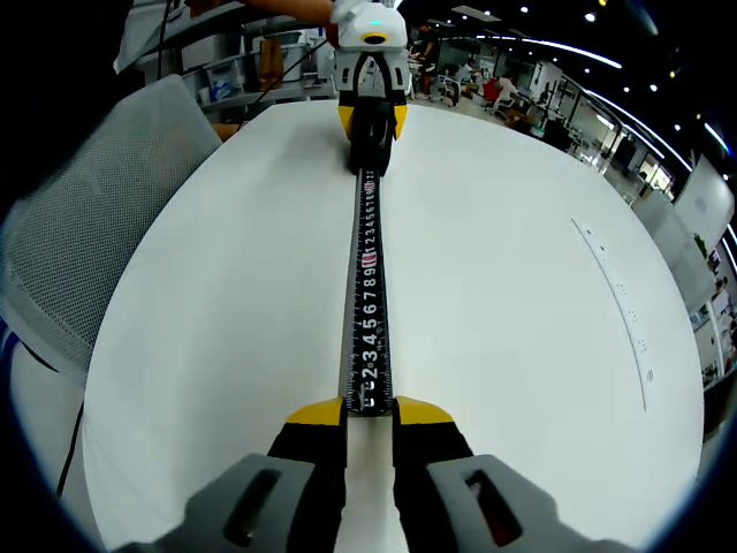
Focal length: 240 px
Q: Work out how far the spot at pixel x=488, y=196 is from the blade at x=366, y=289.
A: They're about 8.3 inches apart.
Q: Please report the distance between the lens and the spot at pixel x=173, y=194.
A: Looks like 10.2 inches.
Q: What is the depth value of the blade at x=366, y=289?
A: About 6.2 inches.
Q: i need the depth for the spot at pixel x=488, y=196
A: Maybe 10.2 inches.
Q: Estimate how far from the lens the spot at pixel x=407, y=169 is.
A: 10.7 inches or so.
